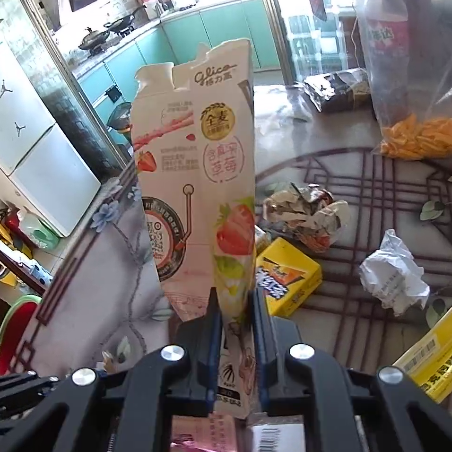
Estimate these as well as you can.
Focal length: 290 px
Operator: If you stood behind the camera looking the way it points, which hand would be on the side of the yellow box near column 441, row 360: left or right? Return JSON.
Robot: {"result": "right"}
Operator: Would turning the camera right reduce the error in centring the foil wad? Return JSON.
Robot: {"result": "yes"}
